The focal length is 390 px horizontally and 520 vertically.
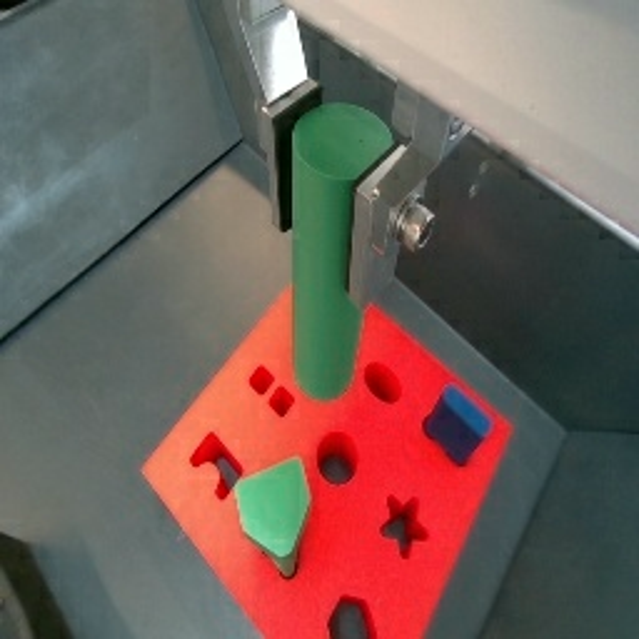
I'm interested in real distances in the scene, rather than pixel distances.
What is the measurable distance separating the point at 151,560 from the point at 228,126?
0.423 m

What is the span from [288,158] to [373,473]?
238 mm

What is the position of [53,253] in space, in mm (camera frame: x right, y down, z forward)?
(-298, -57, 445)

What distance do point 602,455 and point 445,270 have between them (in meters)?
0.189

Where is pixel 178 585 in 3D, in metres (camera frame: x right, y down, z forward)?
(-0.116, 0.172, 0.334)

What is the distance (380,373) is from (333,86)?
0.245 metres

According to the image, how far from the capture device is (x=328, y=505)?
1.033 ft

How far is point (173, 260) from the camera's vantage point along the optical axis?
477 millimetres

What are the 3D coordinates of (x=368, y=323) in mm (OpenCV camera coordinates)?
(55, 3, 386)

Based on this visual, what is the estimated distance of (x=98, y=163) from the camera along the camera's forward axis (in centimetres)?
46.9

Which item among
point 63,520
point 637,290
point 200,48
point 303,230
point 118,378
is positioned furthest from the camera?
point 200,48

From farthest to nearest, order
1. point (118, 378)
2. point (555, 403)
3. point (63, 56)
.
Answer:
point (63, 56) > point (118, 378) > point (555, 403)

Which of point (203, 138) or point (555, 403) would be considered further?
point (203, 138)

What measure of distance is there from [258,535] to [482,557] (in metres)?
0.237

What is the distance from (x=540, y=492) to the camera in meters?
0.369

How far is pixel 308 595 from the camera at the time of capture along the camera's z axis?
288mm

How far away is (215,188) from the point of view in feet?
1.730

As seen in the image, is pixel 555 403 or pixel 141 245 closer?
pixel 555 403

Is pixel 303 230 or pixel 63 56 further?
pixel 63 56

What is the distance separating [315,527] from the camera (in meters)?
0.308

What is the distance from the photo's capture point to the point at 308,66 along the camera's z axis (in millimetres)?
445

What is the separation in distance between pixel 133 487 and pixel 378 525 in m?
0.229

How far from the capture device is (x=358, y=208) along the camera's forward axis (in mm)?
117
